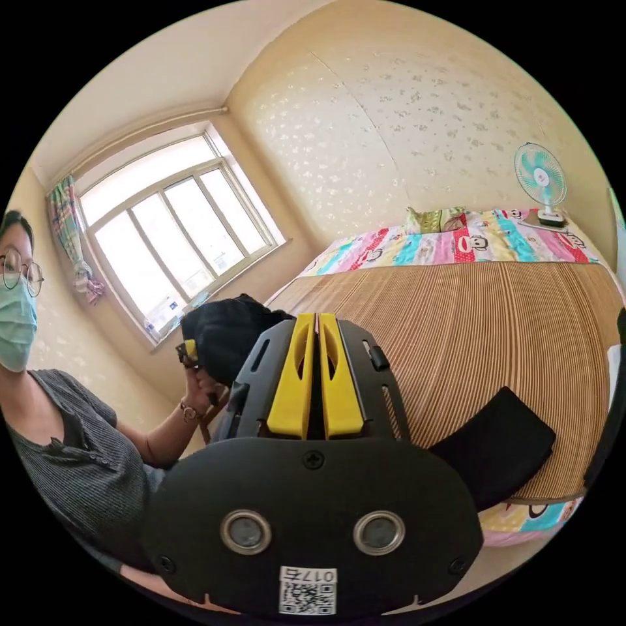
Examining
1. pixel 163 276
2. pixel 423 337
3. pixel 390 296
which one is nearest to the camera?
pixel 423 337

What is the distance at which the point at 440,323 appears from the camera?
1.602 feet

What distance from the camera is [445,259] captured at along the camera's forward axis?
0.723 metres

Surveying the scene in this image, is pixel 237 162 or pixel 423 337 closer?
pixel 423 337

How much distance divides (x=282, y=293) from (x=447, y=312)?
111.9cm

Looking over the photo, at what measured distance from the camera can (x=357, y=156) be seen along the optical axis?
1143 mm

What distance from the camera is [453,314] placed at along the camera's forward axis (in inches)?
18.98

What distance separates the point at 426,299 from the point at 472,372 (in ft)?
1.105

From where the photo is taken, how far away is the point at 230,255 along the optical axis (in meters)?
1.828

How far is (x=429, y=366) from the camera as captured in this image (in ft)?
1.344

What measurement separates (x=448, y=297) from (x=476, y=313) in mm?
132

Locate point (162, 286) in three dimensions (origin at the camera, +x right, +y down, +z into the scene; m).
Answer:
(-1.417, -0.312, 1.406)

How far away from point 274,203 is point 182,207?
1029 millimetres

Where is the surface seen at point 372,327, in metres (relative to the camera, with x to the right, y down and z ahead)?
(0.220, 0.028, 0.636)

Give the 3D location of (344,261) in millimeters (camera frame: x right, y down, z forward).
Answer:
(254, -425, 1315)

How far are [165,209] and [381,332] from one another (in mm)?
2210

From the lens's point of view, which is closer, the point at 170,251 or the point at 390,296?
the point at 390,296

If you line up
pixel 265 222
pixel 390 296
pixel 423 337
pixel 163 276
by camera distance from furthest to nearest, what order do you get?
pixel 265 222 > pixel 163 276 > pixel 390 296 > pixel 423 337

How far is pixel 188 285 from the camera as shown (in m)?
1.582

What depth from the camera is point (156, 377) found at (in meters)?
1.300

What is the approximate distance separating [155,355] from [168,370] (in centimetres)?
18.9

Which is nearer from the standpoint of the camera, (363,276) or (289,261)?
(363,276)

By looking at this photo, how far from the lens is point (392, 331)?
57.0 centimetres
